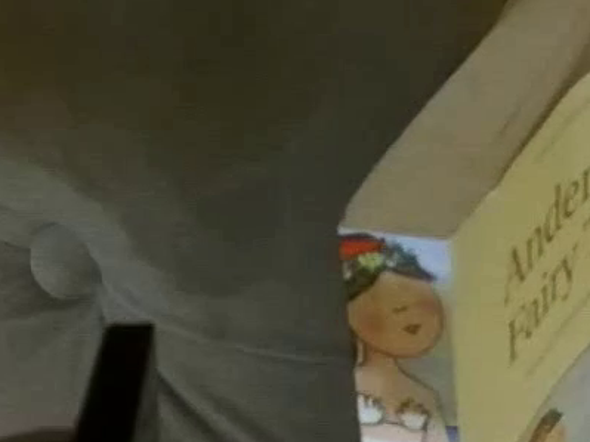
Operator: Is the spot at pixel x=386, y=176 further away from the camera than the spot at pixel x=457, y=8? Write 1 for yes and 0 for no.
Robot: 0
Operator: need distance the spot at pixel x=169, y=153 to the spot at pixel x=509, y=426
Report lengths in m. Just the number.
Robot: 0.096
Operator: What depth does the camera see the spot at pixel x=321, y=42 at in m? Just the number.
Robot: 0.233
